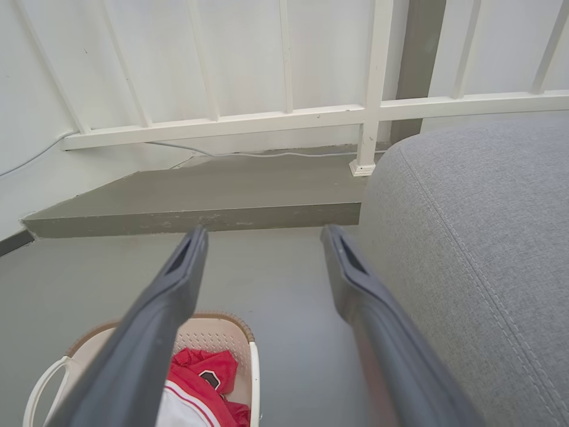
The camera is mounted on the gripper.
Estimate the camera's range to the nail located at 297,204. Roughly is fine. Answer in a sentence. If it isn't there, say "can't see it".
can't see it

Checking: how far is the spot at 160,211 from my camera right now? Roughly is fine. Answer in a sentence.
That's 30 inches.

